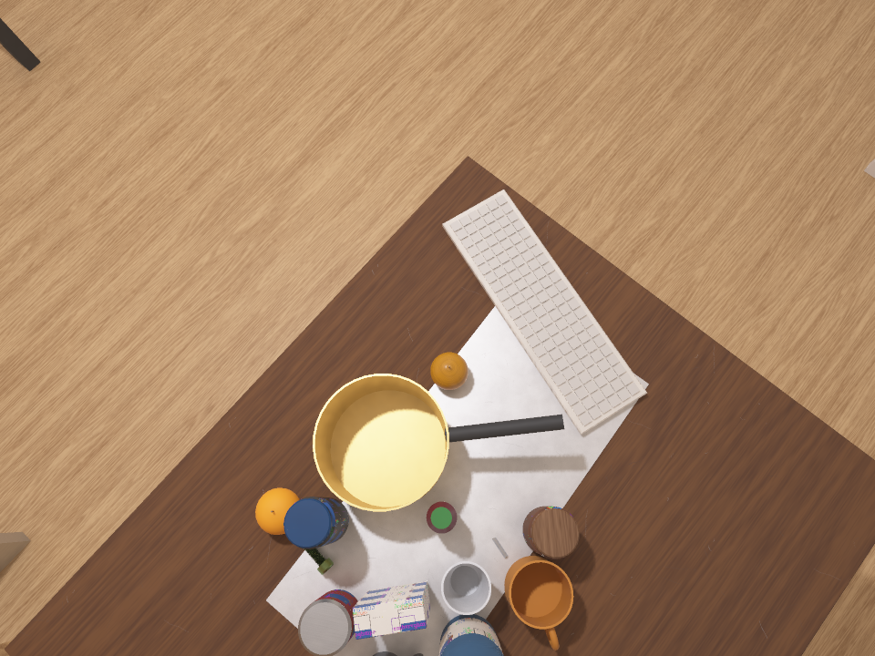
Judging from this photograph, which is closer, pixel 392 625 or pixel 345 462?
pixel 392 625

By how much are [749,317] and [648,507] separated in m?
1.24

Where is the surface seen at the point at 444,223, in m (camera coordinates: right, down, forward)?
(0.012, -0.185, 1.136)

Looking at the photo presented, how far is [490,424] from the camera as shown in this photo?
93.2 centimetres

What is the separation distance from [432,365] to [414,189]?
124.0cm

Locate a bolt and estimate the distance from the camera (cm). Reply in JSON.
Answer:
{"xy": [320, 560], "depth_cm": 98.7}

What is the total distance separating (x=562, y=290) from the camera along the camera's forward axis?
1.10m

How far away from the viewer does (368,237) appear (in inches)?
83.26

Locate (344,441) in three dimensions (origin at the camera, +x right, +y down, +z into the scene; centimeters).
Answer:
(-15.1, 18.6, 104.7)

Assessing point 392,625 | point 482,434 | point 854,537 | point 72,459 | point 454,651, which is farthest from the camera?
point 72,459

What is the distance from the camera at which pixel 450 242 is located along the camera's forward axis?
114.3 centimetres

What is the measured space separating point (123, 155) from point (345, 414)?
165.8 cm

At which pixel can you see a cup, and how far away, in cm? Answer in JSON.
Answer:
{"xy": [466, 588], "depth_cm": 98.4}

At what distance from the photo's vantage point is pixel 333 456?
1.04 meters

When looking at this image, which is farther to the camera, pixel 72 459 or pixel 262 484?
pixel 72 459

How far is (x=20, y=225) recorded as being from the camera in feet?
7.05

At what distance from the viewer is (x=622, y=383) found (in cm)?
105.4

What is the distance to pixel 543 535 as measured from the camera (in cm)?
91.1

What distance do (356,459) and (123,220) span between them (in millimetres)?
1551
